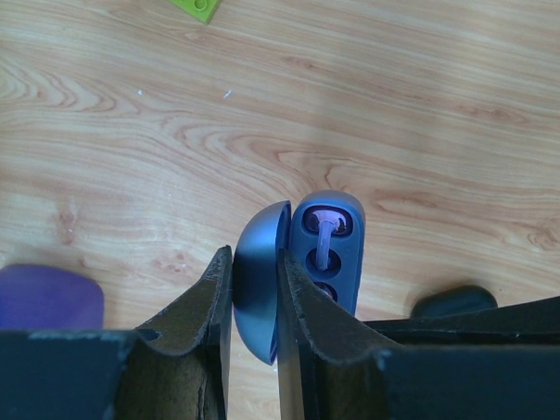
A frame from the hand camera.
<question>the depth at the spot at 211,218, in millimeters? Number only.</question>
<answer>308</answer>
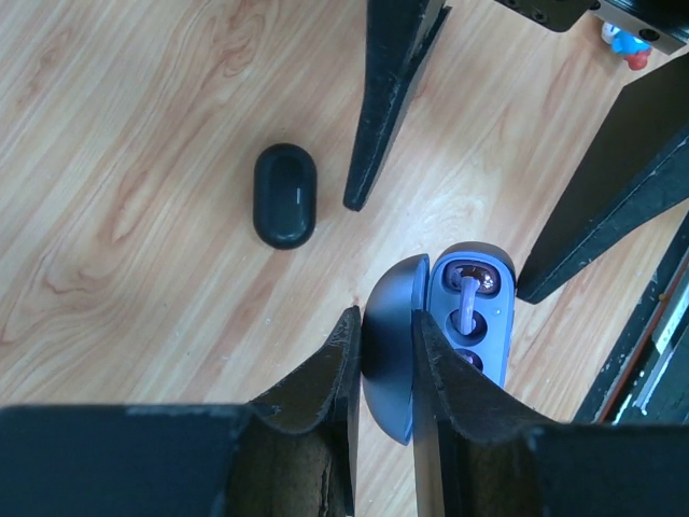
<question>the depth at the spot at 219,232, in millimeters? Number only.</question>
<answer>311</answer>
